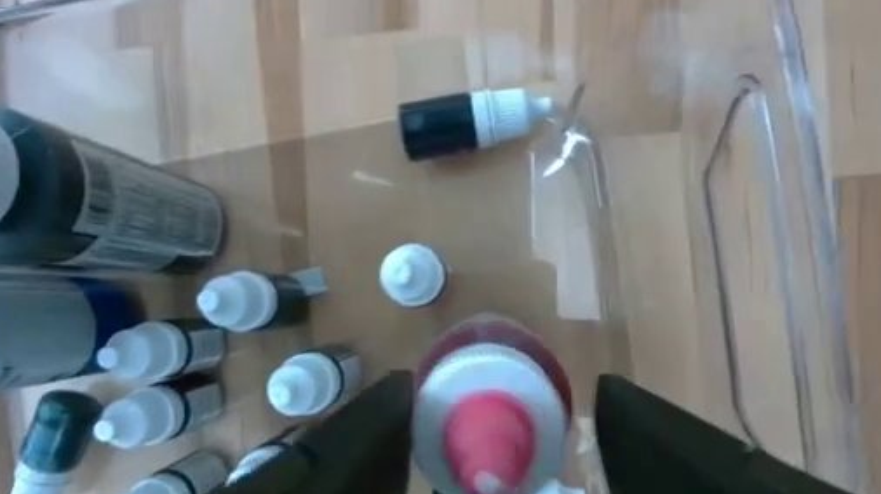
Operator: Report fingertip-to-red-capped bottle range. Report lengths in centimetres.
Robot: 1.7
